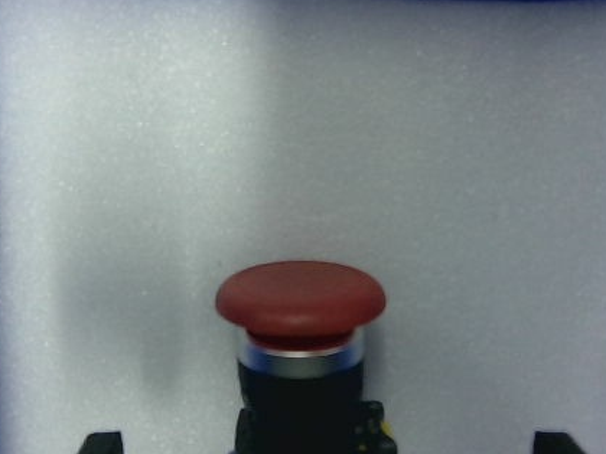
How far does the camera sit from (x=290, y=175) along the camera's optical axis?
0.174m

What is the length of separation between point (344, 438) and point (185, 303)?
5.5 cm

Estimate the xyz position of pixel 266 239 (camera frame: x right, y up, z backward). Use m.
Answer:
(-0.010, -0.003, -0.179)

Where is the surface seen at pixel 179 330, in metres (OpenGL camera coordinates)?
(-0.034, -0.029, -0.187)

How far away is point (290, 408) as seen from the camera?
6.61 inches

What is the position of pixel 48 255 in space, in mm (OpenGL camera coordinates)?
(-68, -8, -180)

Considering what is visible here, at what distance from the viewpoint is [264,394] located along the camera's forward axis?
0.168m

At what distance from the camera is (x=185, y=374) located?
190mm

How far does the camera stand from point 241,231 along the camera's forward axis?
0.178 meters

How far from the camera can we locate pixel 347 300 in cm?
16.5

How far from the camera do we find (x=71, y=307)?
0.183 meters

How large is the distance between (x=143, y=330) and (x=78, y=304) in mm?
19

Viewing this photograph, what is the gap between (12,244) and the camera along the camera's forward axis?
0.593 ft

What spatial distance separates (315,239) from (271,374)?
3.7 cm

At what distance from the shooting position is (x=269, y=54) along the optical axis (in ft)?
0.567

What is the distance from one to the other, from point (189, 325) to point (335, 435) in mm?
49
